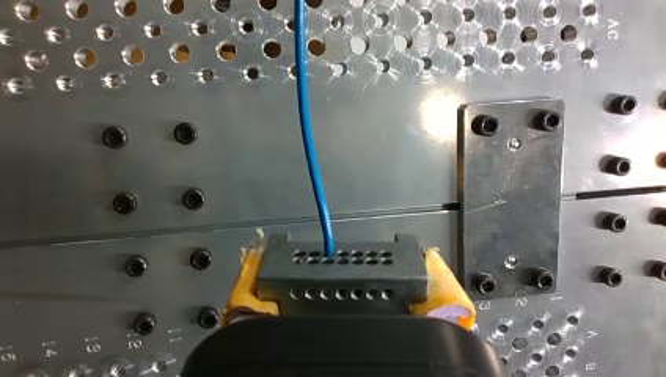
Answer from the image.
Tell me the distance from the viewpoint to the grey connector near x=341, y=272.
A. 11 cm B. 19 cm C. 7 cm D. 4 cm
A.
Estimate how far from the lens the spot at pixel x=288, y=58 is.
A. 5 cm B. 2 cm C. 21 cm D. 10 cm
C.
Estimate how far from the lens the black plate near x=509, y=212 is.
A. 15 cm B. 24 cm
B.
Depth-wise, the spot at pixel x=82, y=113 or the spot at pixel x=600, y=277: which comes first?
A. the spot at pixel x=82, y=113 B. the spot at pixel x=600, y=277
A.
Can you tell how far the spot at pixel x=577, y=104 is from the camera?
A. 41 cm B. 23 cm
B.
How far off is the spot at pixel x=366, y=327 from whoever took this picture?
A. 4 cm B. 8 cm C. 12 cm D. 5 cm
B.
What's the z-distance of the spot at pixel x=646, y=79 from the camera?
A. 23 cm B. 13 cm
A.
